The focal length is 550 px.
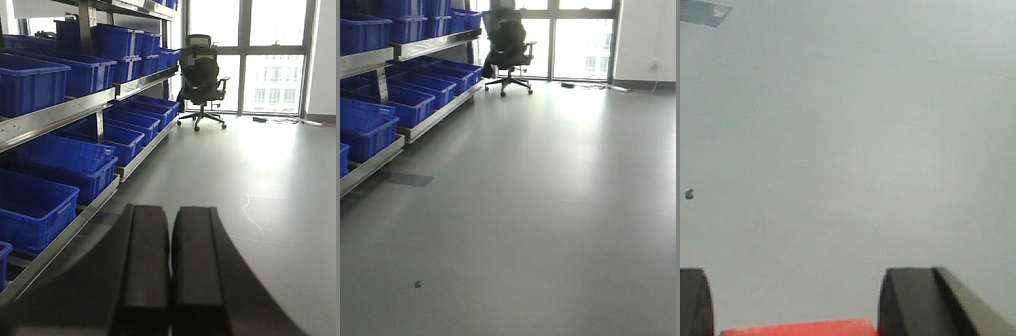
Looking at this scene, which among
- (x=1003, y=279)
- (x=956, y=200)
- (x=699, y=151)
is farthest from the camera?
(x=699, y=151)

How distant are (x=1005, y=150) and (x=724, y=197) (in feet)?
2.428

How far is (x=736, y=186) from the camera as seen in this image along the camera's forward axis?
4.718 feet

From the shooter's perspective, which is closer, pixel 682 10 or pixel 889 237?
pixel 889 237

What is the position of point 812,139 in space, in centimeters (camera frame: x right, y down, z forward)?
(-10.0, -7.9, 153.7)

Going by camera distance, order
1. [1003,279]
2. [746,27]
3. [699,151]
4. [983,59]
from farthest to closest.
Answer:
[746,27] → [983,59] → [699,151] → [1003,279]

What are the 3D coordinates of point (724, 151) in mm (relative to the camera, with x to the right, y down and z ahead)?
(-349, -48, 1526)

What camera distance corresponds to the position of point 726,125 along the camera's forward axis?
1.592m

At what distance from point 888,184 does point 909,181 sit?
0.054m

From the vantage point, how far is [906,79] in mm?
1680

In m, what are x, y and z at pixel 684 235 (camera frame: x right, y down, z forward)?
(-0.409, 0.168, 1.347)

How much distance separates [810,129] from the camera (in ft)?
5.139

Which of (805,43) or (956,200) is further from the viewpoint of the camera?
(805,43)

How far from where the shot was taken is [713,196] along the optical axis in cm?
142.3

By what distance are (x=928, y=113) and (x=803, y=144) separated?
1.193 feet

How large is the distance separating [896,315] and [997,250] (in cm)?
122.6

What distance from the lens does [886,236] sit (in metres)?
1.319

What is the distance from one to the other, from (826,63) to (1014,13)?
636mm

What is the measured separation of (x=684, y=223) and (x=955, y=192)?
0.683 m

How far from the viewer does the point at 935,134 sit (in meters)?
1.525

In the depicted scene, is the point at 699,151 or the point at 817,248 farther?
the point at 699,151

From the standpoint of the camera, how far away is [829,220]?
4.451 ft

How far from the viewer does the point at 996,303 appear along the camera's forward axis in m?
1.210
